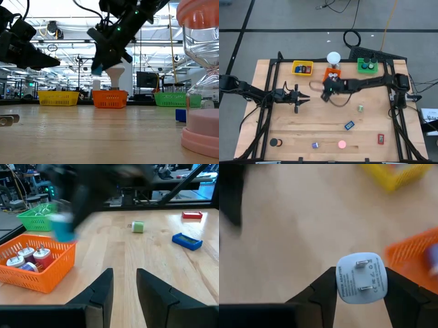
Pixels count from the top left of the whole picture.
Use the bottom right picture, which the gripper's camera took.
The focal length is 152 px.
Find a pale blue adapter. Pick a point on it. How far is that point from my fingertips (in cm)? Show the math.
Where the fingertips would meet: at (358, 273), depth ≈ 10.9 cm
Pale blue adapter: at (360, 278), depth ≈ 9.0 cm
Forward = object depth - fingertip depth = 9.0 - 10.9 = -1.9 cm
Right of the fingertips ≈ 0.0 cm
Down from the fingertips ≈ 0.0 cm
Total distance = √(forward² + right² + down²) = √((-1.9)² + 0.0² + 0.0²) = 1.9 cm
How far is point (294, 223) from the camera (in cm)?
26.7
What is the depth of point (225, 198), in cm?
14.1
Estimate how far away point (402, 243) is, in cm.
18.3
